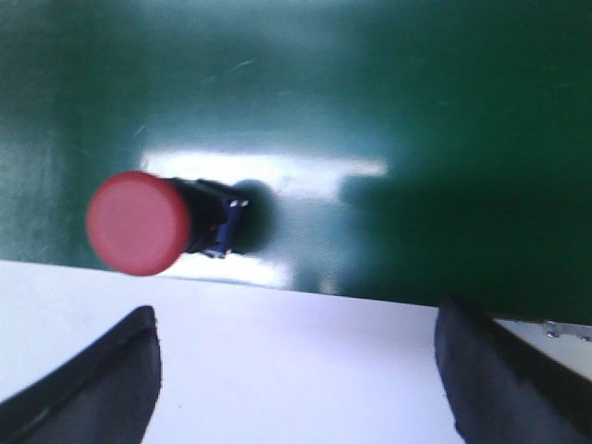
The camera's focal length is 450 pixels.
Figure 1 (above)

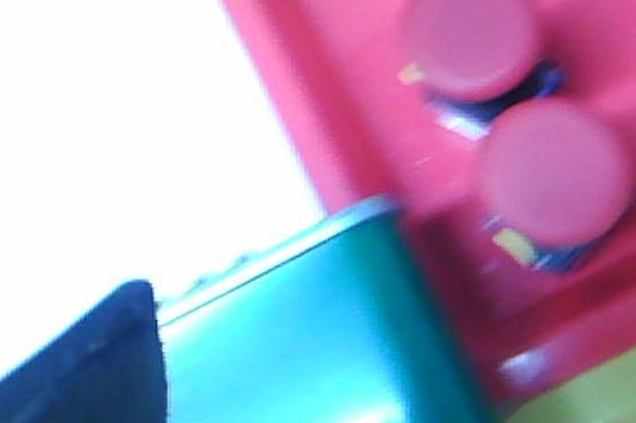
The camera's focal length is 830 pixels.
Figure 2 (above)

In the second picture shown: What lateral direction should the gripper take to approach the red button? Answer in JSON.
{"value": "right"}
